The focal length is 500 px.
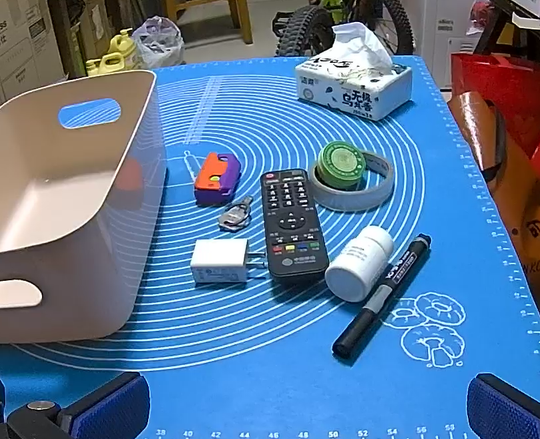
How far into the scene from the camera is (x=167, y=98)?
2.507 ft

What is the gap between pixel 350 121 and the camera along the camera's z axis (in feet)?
2.11

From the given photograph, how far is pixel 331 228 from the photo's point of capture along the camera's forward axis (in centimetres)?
47.9

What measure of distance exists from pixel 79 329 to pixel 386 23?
1695 mm

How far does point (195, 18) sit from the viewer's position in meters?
2.71

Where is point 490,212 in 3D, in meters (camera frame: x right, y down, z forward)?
(0.225, -0.010, 0.478)

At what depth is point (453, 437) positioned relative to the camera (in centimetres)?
29.7

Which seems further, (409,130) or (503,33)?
(503,33)

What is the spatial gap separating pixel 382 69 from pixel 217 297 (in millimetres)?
389

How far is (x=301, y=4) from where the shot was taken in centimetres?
277.7

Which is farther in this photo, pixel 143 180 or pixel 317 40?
pixel 317 40

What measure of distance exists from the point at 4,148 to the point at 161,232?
235 millimetres

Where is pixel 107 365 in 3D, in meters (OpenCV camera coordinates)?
(-0.132, 0.114, 0.373)

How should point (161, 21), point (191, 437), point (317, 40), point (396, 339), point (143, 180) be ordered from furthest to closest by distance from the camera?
point (161, 21) → point (317, 40) → point (143, 180) → point (396, 339) → point (191, 437)

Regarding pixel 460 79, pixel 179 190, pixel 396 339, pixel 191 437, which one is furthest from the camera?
pixel 460 79

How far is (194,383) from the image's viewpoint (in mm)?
355

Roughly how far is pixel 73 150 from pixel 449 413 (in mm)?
515

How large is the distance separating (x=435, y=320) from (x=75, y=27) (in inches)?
66.56

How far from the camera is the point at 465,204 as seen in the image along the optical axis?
1.605 feet

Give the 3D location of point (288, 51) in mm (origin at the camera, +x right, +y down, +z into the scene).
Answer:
(31, -315, 902)

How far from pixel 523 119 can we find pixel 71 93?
107.4 centimetres

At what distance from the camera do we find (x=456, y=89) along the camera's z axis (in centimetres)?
128.6

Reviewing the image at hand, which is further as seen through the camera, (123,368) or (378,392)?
(123,368)
